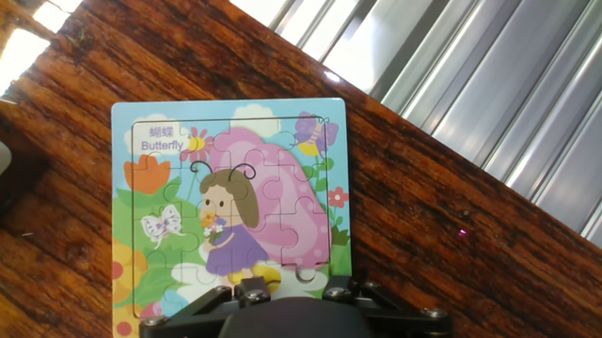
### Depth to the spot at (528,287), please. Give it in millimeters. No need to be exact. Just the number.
273

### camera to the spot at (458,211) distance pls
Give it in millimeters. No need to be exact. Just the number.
275

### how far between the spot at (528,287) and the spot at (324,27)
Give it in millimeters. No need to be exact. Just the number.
215

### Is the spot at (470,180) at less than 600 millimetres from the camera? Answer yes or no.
yes

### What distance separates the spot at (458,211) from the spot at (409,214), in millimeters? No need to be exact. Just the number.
32

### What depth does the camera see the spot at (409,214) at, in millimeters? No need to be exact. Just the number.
275

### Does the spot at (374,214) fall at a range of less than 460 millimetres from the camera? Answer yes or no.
yes

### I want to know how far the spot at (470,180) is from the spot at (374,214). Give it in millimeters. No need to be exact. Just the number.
66

